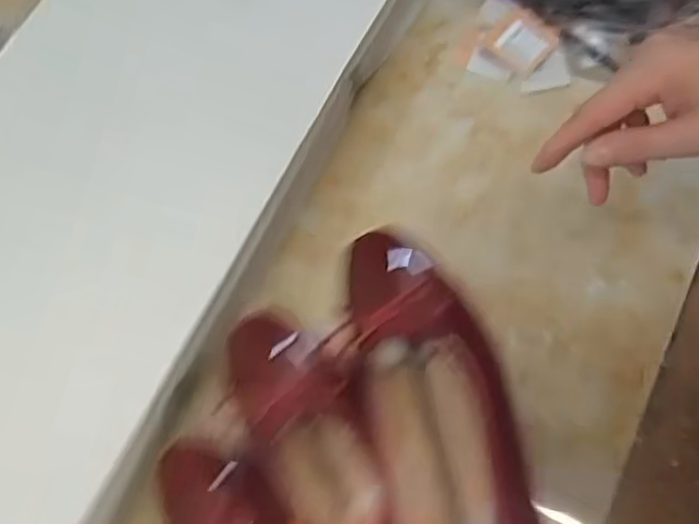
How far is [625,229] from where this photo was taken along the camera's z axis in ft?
1.600

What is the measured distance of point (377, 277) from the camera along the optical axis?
0.403m

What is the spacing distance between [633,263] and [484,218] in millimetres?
111

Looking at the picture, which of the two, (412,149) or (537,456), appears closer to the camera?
(537,456)

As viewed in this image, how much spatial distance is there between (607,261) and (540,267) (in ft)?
0.157

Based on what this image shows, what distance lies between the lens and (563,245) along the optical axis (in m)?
0.495

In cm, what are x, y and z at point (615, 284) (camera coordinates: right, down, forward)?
(18.9, 1.6, 47.8)

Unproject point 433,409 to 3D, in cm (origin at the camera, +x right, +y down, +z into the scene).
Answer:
(4.7, 8.0, 38.5)

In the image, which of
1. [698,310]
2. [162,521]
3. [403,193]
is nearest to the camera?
[162,521]

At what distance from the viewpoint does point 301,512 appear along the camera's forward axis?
1.280 ft

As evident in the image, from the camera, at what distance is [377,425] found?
391 millimetres

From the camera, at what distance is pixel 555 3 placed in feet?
1.768

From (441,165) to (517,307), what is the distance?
12.6cm

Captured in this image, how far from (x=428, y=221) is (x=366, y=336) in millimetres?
153

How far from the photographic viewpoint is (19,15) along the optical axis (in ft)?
2.327

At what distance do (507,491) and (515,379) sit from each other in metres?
0.118

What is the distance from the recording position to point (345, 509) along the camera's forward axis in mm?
382

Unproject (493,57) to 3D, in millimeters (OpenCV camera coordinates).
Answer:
(119, -167, 539)

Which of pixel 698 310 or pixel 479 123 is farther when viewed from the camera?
pixel 479 123

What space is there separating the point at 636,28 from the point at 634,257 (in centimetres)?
19.1

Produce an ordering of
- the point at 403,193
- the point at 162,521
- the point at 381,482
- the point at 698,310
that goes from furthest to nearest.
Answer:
the point at 403,193 → the point at 698,310 → the point at 162,521 → the point at 381,482

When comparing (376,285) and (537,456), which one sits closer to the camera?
(376,285)

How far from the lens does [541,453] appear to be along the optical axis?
0.454 metres
